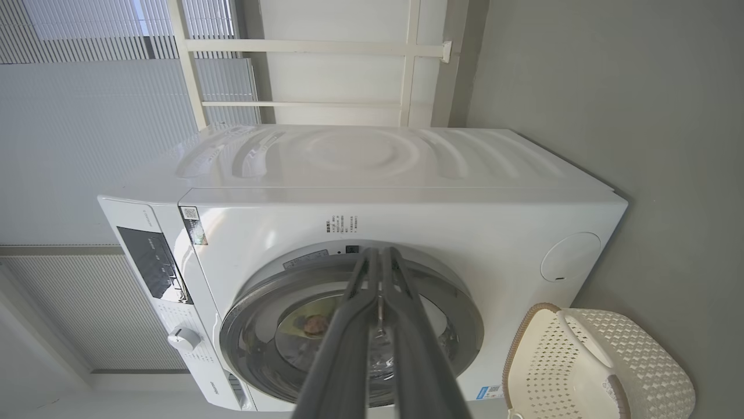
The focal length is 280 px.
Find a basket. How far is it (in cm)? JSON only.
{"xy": [611, 377], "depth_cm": 32.1}
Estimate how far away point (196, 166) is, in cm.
45.9
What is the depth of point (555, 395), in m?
0.54
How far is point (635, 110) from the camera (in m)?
0.42
